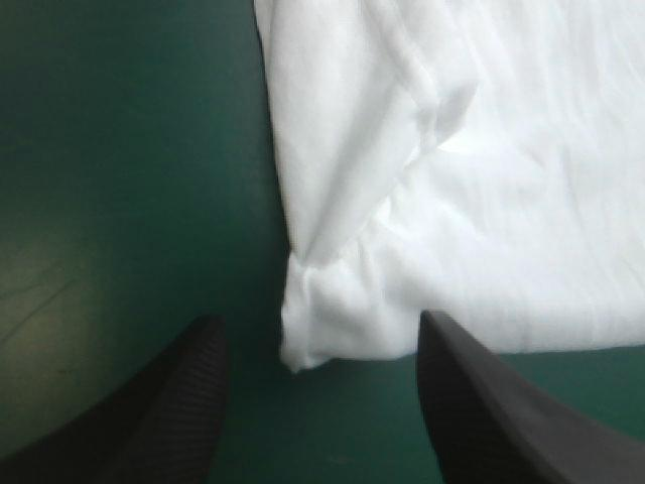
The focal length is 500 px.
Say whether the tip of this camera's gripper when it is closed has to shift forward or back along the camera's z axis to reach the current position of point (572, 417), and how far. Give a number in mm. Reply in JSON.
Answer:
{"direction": "back", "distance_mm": 47}

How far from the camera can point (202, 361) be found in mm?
98

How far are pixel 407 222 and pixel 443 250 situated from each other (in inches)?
0.58

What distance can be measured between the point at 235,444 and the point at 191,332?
80 mm

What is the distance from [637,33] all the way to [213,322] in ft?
0.645

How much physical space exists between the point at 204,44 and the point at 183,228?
0.209 ft

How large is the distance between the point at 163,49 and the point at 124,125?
0.029m

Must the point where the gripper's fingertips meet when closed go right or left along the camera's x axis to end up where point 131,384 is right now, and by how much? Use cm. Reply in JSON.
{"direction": "left", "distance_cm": 3.3}

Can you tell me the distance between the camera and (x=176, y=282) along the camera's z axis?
167 millimetres

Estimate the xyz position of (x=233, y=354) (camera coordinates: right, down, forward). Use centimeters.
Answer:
(-2.9, 4.6, 16.7)

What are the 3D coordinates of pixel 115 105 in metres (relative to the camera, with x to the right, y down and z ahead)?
(-0.068, -0.037, 0.167)

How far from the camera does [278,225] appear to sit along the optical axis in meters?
0.173

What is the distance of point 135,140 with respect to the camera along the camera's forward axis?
0.550 ft

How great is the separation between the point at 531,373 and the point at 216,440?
0.396 ft

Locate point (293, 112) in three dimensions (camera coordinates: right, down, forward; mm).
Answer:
(-7, -30, 142)

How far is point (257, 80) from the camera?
17.5 cm

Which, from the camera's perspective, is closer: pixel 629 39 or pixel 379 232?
pixel 379 232

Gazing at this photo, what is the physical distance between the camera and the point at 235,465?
0.543 feet

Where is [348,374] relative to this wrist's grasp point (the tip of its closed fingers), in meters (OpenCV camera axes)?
(0.009, 0.023, 0.053)

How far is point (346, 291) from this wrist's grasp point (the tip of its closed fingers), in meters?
0.020

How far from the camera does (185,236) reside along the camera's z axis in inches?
6.62

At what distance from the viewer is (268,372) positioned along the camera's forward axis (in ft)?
0.554

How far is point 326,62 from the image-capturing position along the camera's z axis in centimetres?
14.1
